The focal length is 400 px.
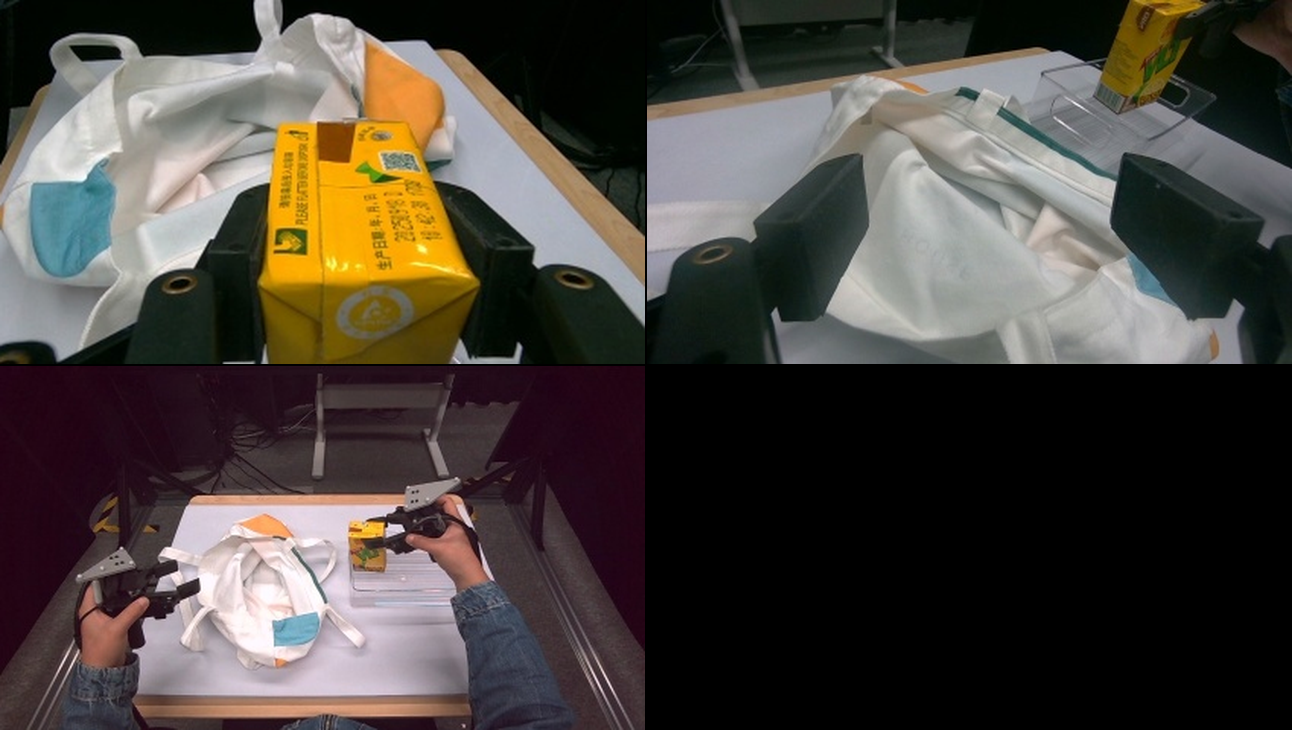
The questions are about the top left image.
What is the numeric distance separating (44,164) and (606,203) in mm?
497

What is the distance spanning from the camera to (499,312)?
7.1cm

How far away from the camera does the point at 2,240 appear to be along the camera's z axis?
1.023 ft

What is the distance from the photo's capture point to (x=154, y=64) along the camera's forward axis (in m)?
0.37

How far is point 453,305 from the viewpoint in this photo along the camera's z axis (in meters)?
0.07

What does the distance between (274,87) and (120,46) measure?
133 mm

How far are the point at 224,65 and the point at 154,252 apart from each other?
0.24 m

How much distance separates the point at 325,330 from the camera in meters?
0.07

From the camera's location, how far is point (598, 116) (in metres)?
1.39

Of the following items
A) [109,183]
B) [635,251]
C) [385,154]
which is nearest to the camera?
[385,154]

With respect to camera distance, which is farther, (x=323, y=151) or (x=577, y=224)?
(x=577, y=224)

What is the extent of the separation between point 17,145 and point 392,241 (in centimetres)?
47.2

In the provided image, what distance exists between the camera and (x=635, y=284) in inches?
12.19

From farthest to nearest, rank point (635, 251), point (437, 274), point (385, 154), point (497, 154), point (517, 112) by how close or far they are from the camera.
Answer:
point (517, 112) → point (497, 154) → point (635, 251) → point (385, 154) → point (437, 274)

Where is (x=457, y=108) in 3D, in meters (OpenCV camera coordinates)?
(0.162, -0.089, 0.474)

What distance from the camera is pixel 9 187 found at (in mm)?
352

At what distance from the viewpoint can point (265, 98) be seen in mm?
368

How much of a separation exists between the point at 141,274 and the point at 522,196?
1.087 ft

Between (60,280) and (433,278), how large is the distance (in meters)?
0.25

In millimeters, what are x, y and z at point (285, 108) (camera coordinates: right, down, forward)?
(-35, -71, 376)

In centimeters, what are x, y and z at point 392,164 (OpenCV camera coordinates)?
(1.6, -0.4, 8.9)

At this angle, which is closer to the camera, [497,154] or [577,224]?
[577,224]

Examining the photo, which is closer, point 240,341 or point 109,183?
point 240,341
